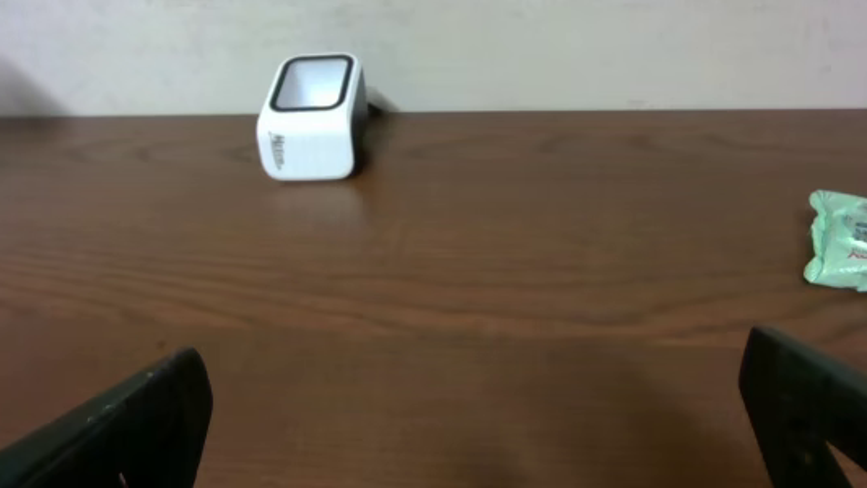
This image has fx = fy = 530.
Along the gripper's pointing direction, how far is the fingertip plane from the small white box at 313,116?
Still 37.6 cm.

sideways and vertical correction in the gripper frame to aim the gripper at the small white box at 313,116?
Move 13.3 cm left and 6.0 cm down.

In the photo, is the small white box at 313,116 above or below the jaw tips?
The small white box at 313,116 appears above the jaw tips in the photo.

